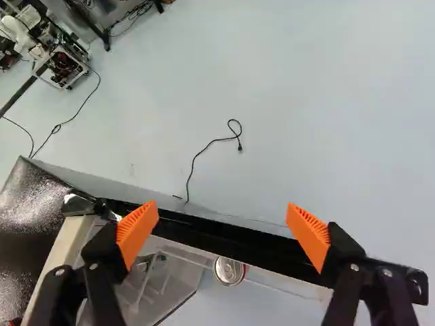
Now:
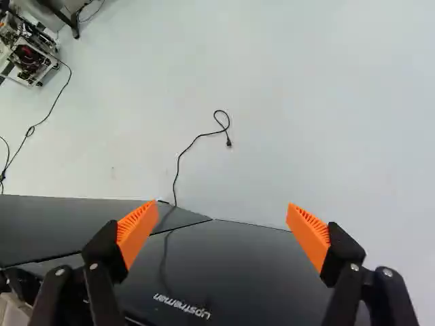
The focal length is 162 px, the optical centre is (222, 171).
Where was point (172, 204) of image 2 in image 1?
[185, 199]
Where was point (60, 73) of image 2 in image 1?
[90, 80]
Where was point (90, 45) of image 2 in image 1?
[119, 57]
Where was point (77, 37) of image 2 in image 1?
[107, 49]
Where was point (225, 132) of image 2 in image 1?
[237, 138]
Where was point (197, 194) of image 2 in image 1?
[208, 191]
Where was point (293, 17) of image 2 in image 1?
[301, 44]
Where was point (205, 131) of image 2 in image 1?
[219, 137]
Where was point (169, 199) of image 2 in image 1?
[182, 195]
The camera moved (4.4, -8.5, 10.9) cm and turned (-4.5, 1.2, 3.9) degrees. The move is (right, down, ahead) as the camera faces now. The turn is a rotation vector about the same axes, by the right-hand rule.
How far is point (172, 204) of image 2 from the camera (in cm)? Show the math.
Same point in image 1: (185, 199)
Lens distortion: small
Without the rotation = (185, 199) rotated by (4.5, -1.2, -3.9) degrees = (183, 189)
Disparity in y = 189 - 204 = -15 px
Pixels from centre = 189 - 171 = 18 px
Depth = (focal length * move down - pixels from centre * move ahead) / disparity = (162 * (-8.5) - 18 * 10.9) / (-15) = (-1377 - 196.2) / (-15) = -1573.2 / (-15) = 104.9 cm
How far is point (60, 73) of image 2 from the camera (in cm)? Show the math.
Same point in image 1: (90, 80)
Lens distortion: too large to triangulate
Depth by eye ~ 185.3 cm
